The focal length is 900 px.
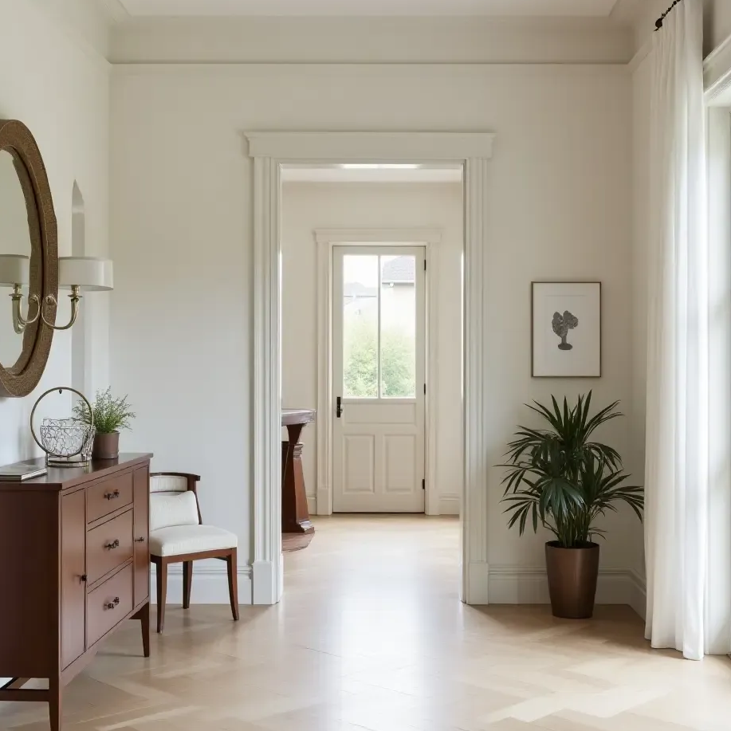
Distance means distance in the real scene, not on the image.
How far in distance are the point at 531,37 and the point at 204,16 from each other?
183cm

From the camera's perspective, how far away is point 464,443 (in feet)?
16.8

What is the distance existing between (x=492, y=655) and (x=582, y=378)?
1726 millimetres

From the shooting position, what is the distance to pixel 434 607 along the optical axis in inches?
194

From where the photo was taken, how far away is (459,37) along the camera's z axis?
511cm

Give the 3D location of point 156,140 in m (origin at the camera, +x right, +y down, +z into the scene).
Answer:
(-1.18, -1.27, 5.13)

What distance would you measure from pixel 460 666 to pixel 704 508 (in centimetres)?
129

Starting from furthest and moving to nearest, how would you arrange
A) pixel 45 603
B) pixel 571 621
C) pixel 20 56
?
1. pixel 571 621
2. pixel 20 56
3. pixel 45 603

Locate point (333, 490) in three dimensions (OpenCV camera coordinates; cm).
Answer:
(-29, 114, 824)

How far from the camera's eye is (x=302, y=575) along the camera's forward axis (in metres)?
5.70

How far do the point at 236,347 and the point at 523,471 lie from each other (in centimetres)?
174

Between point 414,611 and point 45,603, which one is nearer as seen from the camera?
point 45,603

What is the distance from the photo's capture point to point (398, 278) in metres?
8.27

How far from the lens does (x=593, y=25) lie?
200 inches

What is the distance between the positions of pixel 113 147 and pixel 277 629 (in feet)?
9.18

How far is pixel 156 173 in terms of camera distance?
16.8ft

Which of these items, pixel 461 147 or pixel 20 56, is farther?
pixel 461 147

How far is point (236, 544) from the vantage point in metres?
4.66

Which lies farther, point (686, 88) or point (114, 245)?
point (114, 245)

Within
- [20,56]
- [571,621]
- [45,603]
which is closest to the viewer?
[45,603]

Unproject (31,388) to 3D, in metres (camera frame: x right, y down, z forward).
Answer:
(-1.43, 0.10, 3.88)

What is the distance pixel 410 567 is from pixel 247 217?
8.22 feet

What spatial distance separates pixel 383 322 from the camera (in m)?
8.28
